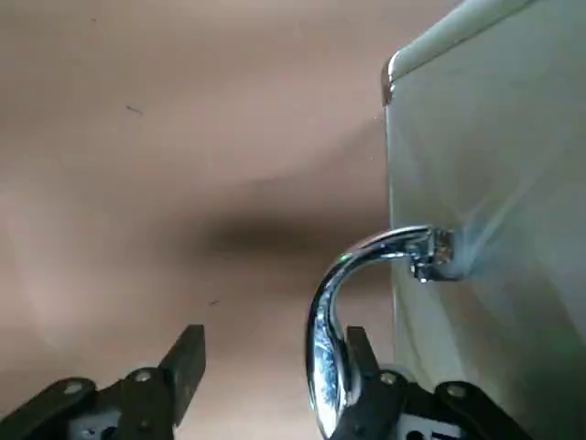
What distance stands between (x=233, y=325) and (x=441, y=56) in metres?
0.32

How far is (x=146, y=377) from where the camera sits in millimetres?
104

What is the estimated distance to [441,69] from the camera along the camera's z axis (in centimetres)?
13.1

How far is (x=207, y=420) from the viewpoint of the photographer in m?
0.40

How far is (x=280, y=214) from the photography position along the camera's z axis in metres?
0.34

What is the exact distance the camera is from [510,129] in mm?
99

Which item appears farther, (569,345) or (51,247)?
(51,247)

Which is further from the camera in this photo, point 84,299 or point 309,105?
point 84,299

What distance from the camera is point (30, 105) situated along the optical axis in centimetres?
34.4

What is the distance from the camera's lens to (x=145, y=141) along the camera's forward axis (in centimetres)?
33.7

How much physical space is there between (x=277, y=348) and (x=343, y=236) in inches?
5.48

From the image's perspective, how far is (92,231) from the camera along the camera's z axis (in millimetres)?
366

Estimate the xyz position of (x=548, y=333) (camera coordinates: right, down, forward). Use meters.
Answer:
(0.066, 0.028, 0.092)

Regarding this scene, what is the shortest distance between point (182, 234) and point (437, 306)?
0.868 feet

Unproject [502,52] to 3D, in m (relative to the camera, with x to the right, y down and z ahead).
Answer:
(0.062, -0.051, 0.105)

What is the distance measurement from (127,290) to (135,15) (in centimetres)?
26.6

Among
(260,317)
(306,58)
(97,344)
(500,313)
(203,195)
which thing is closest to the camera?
(500,313)
